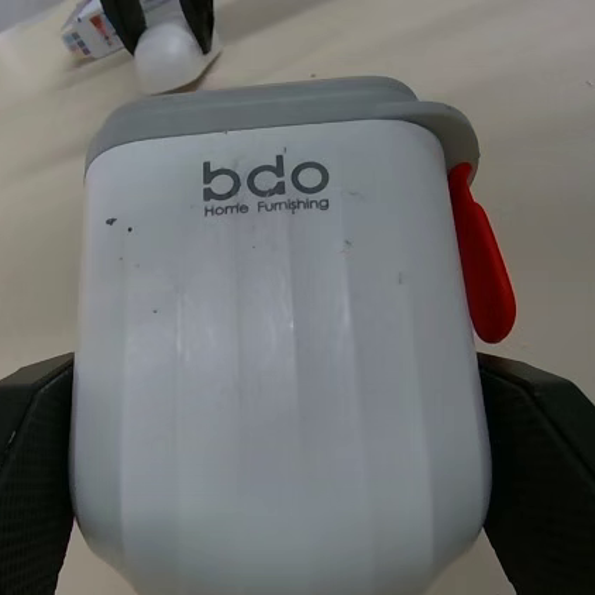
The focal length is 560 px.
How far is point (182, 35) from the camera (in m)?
0.327
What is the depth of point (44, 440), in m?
0.076
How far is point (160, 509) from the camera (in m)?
0.073
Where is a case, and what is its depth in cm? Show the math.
Location: (275, 351)
Opposite edges: (75, 360), (474, 344)
Span in the image = √((474 - 75)² + (360 - 344)²) = 399 px
Actual span ≈ 5.8 cm
Distance from the camera = focal length · actual span / span in the image = 560 · 5.8 / 399 = 8.1 cm
